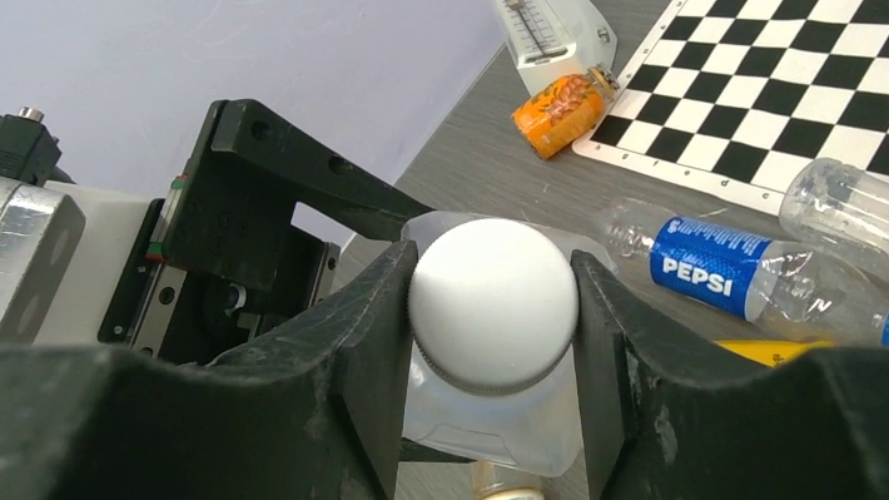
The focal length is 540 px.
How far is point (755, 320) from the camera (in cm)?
36.4
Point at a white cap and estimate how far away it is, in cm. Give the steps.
Location: (492, 286)
Edges: (493, 218), (493, 391)
Apparent size = 391 − 218 = 173 px
Real size ≈ 3.9 cm
Depth = focal length × real size ÷ apparent size = 540 × 3.9 ÷ 173 = 12.2 cm
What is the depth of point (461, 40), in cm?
83.0
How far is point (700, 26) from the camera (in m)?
0.589
